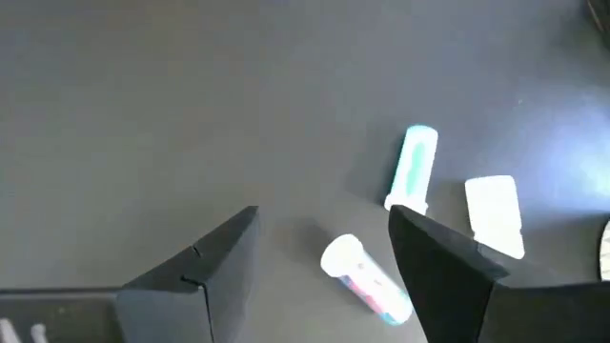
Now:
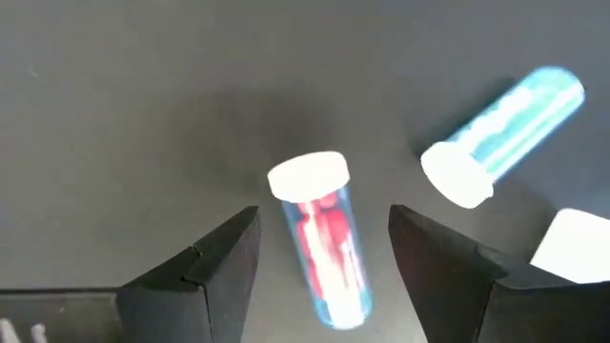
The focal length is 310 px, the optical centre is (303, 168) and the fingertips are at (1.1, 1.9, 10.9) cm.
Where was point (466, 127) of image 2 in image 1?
[395, 174]
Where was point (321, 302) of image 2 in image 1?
[385, 313]
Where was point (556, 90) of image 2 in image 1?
[424, 133]
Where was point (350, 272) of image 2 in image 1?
[390, 288]
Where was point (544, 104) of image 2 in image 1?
[423, 142]
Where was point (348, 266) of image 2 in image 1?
[387, 285]
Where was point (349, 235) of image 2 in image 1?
[378, 271]
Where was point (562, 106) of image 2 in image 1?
[432, 140]
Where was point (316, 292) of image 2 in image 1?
[379, 310]
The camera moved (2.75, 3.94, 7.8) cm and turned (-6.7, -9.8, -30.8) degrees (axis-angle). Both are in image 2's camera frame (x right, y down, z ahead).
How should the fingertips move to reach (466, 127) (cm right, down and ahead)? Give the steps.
Same point in image 1: (395, 174)
Lens distortion: small
Without the rotation = (395, 174) rotated by (6.7, 9.8, 30.8) degrees = (445, 202)
Shift in y = 202 - 127 = 75 px
Pixels from centre = 202 - 168 = 34 px
Depth = (focal length * move down - pixels from centre * move ahead) / shift = (310 * 3.94 - 34 * 7.8) / 75 = (1221.4 - 265.2) / 75 = 956.2 / 75 = 12.7 cm
Right of the camera = (x - centre x) * depth / focal length = (466 - 303) * 12.7 / 310 = 6.7 cm
Down from the camera = (y - centre y) * depth / focal length = (127 - 168) * 12.7 / 310 = -1.7 cm
From the fingertips = (right, down, depth) - fingertips = (6.7, -1.7, 12.7) - (1.1, 1.9, 10.9) = (5.6, -3.6, 1.8) cm
If I closed now, would that point be between the fingertips? no
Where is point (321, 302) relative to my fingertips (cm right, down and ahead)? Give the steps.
Same point in image 1: (385, 313)
Lens distortion: small
Without the rotation = (385, 313) rotated by (6.7, 9.8, 30.8) degrees = (359, 311)
Shift in x = 359 - 321 = 38 px
Pixels from centre = 359 - 303 = 56 px
Depth = (focal length * move right - pixels from centre * move ahead) / shift = (310 * 2.75 - 56 * 7.8) / 38 = (852.5 - 436.8) / 38 = 415.7 / 38 = 10.9 cm
Right of the camera = (x - centre x) * depth / focal length = (321 - 303) * 10.9 / 310 = 0.6 cm
Down from the camera = (y - centre y) * depth / focal length = (302 - 168) * 10.9 / 310 = 4.7 cm
From the fingertips = (right, down, depth) - fingertips = (0.6, 4.7, 10.9) - (1.1, 1.9, 10.9) = (-0.5, 2.8, 0.0) cm
If I closed now, would that point be between the fingertips? no
